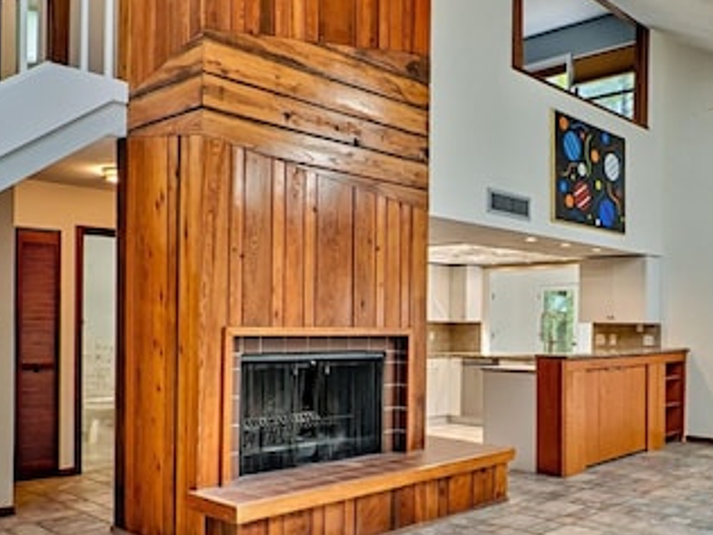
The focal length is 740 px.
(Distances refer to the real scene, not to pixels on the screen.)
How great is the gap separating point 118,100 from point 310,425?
88.7 inches

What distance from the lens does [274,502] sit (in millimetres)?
3710

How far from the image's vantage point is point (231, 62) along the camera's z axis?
4.30 meters

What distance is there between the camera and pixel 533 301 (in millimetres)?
11617

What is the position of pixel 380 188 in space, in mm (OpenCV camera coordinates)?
(172, -513, 5001)

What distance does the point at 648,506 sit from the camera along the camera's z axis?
4985mm

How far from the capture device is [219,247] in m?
4.14

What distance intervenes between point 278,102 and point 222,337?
4.68 feet

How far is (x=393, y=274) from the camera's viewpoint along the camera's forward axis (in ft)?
16.4

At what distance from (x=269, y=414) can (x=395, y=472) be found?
0.85 metres

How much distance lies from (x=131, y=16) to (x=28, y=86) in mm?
943

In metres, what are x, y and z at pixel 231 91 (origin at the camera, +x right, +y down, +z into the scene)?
(-0.67, -0.95, 4.27)

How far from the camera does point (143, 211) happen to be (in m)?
4.47

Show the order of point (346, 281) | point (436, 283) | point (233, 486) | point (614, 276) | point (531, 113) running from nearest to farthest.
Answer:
1. point (233, 486)
2. point (346, 281)
3. point (531, 113)
4. point (614, 276)
5. point (436, 283)

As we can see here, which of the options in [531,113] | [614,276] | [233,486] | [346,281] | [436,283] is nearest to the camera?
[233,486]

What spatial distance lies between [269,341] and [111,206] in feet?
9.45

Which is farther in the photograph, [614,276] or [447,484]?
[614,276]

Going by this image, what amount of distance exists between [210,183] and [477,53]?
9.32 ft

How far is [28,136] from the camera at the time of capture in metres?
4.11

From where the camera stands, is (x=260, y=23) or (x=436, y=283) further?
(x=436, y=283)

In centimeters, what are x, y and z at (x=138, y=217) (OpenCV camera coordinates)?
(-126, -27, 451)

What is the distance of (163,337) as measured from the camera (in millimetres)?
4188
